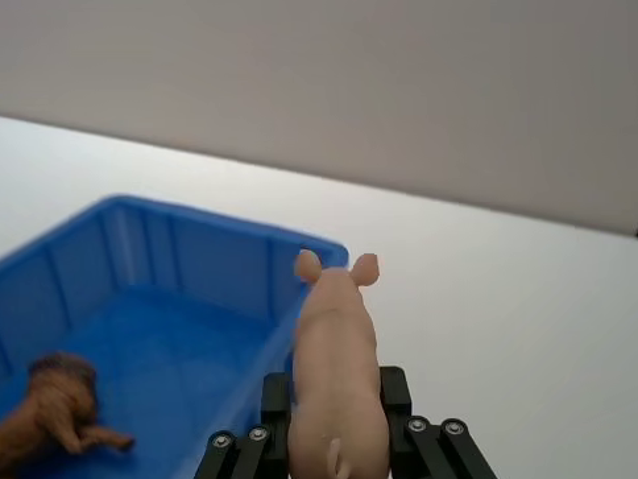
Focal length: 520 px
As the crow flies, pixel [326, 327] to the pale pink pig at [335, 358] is 12 millimetres.
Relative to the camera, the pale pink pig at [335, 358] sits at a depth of 153 millimetres.
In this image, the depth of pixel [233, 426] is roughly 204 millimetres.
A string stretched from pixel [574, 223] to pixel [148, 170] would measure 446 millimetres.
